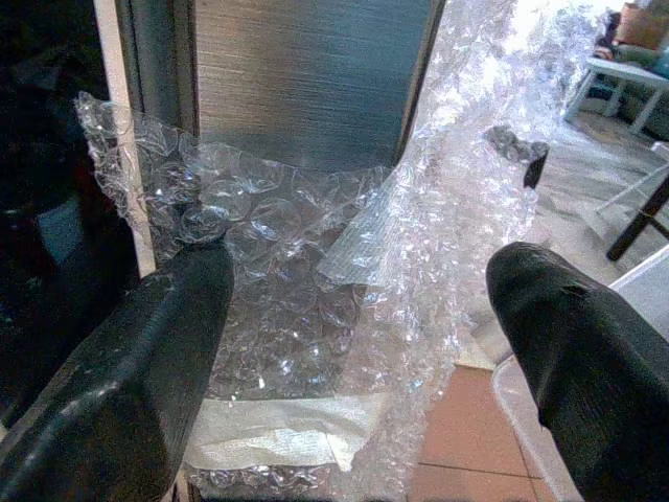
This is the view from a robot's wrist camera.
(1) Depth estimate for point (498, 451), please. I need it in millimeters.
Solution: 881
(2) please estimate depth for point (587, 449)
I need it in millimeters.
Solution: 68
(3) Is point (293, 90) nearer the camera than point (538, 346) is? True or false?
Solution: False.
